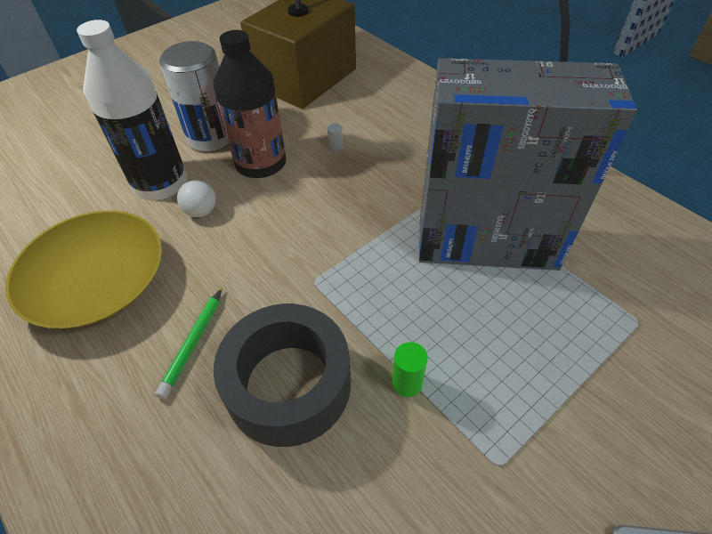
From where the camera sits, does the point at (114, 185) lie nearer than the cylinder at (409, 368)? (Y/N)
N.
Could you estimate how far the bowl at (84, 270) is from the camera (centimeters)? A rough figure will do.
55 centimetres.
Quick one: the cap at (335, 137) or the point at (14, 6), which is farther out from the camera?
The point at (14, 6).
